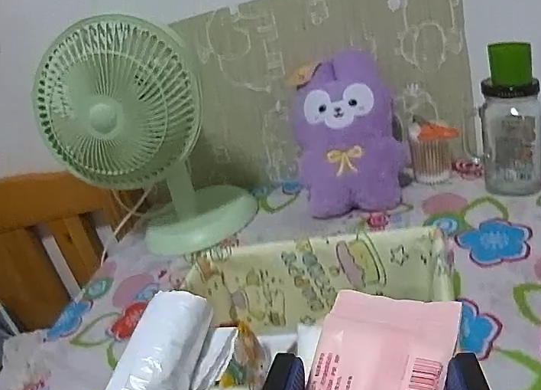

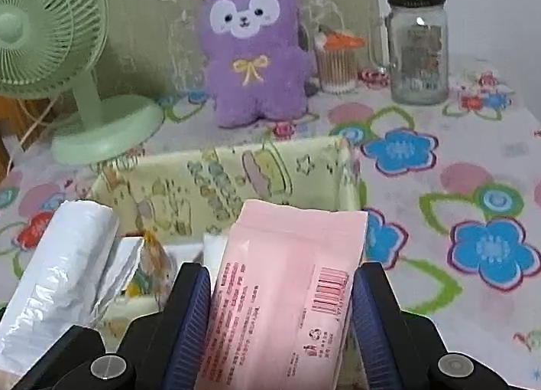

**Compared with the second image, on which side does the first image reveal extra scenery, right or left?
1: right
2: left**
2

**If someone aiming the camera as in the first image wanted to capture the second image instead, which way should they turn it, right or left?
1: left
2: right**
2

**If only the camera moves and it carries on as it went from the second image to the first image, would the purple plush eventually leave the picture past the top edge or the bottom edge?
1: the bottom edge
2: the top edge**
1

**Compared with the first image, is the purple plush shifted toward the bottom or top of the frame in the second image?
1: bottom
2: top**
2

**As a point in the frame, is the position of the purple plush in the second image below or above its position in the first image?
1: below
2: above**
2

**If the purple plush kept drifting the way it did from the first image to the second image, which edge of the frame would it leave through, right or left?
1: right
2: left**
2

